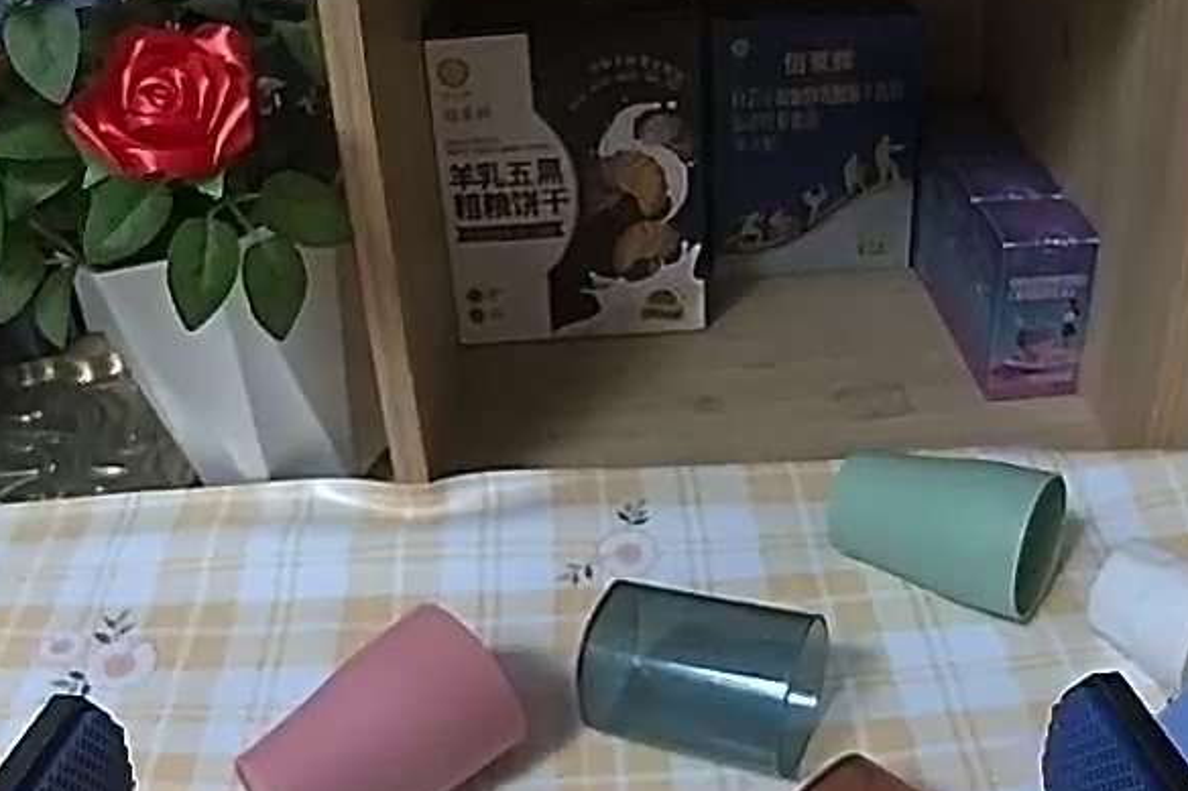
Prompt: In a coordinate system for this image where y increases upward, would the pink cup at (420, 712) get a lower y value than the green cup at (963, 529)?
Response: yes

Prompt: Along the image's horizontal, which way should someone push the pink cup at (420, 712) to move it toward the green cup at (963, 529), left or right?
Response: right

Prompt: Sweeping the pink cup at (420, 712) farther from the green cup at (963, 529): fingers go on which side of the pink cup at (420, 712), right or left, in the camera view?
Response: right

